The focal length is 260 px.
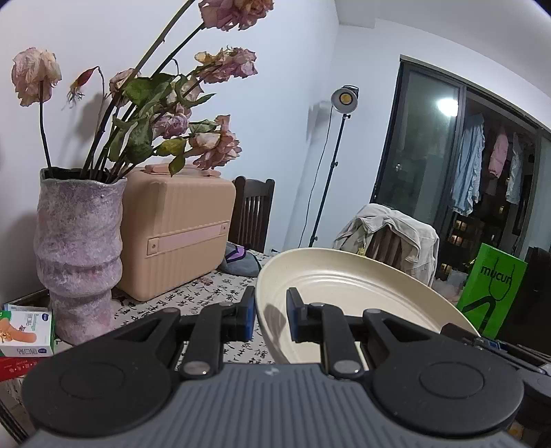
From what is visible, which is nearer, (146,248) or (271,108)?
(146,248)

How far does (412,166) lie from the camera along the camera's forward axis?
1981 millimetres

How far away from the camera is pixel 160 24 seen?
40.8 cm

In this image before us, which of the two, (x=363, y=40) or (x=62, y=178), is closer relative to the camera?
(x=62, y=178)

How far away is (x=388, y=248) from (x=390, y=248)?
0.010 meters

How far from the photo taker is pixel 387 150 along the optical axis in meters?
2.000

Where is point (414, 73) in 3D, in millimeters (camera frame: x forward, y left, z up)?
(1789, -1302, 1441)

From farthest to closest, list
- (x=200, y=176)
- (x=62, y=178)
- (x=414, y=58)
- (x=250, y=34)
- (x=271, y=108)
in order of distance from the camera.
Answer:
(x=414, y=58), (x=271, y=108), (x=250, y=34), (x=200, y=176), (x=62, y=178)

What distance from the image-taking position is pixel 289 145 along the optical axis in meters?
1.554

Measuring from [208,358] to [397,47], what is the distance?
104.10 inches

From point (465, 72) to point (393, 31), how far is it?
2.584ft

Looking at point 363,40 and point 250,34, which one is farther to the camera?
point 363,40

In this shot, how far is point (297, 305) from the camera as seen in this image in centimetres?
11.3

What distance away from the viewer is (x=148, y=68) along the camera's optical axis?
447 millimetres

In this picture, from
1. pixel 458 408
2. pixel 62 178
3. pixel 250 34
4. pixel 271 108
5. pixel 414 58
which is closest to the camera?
pixel 458 408

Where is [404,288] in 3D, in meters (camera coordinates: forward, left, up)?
(0.221, -0.126, -0.056)

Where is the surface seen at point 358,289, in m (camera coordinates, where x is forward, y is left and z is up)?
(0.211, -0.074, -0.052)

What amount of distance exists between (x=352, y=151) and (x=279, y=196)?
788 millimetres

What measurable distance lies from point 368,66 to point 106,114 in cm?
232.4

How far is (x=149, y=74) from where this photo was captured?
1.497 feet

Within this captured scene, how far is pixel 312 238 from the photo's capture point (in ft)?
6.543

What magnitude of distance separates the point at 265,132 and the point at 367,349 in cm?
118.7

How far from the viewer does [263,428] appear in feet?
0.129
